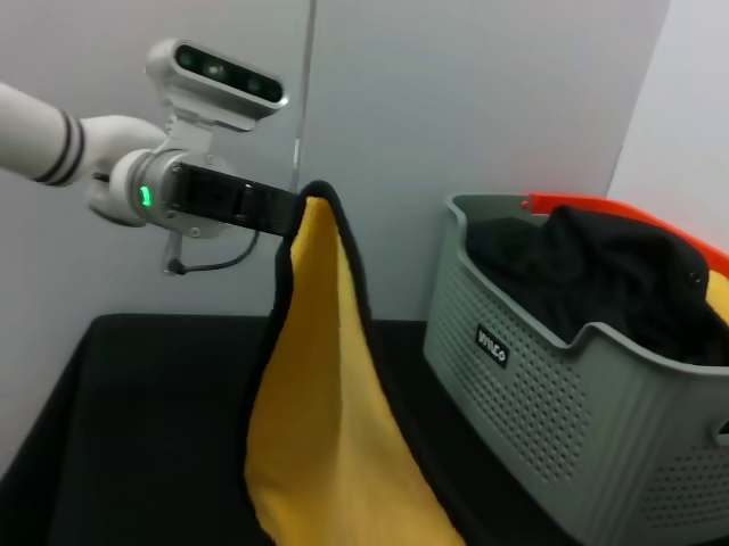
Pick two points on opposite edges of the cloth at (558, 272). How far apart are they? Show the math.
Real size ≈ 21.4 cm
Edge pixels: (471, 257), (704, 298)
Apparent size = sqrt((704 - 471)^2 + (298 - 257)^2) = 237 px
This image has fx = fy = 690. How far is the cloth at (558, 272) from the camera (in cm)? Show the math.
Depth = focal length * real size / apparent size = 690 * 21.4 / 237 = 62.3 cm
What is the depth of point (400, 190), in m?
0.803
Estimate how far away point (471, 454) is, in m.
0.659
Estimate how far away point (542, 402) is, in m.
0.587
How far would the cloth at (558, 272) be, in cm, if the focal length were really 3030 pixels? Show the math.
Depth = focal length * real size / apparent size = 3030 * 21.4 / 237 = 273.6 cm
